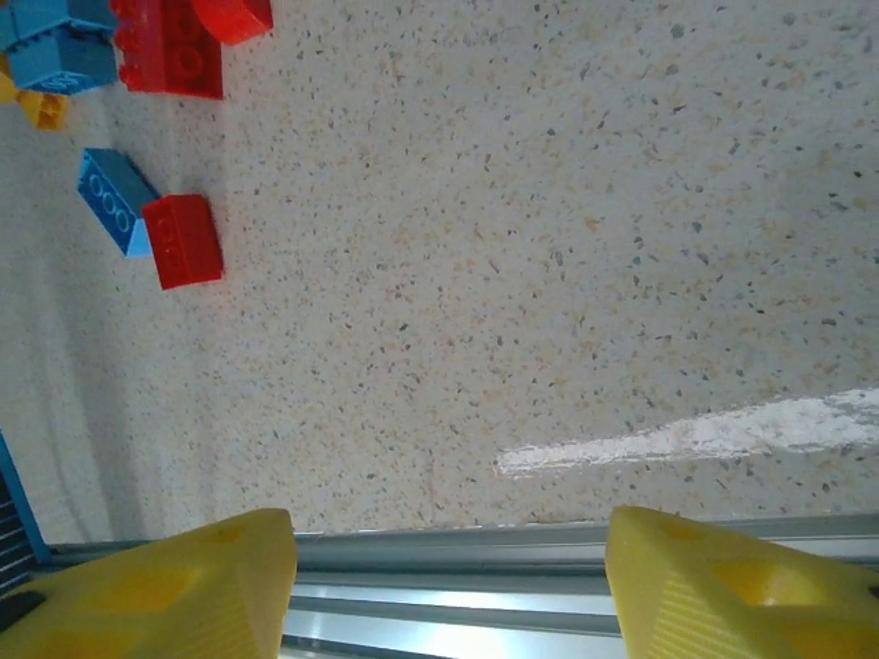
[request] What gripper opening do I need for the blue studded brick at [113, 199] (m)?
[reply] Width-wise, the blue studded brick at [113, 199] comes in at 0.038m.
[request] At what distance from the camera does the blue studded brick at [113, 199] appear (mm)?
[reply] The distance between the lens and the blue studded brick at [113, 199] is 319mm.
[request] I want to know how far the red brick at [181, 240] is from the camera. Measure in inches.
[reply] The distance between the lens and the red brick at [181, 240] is 11.2in.
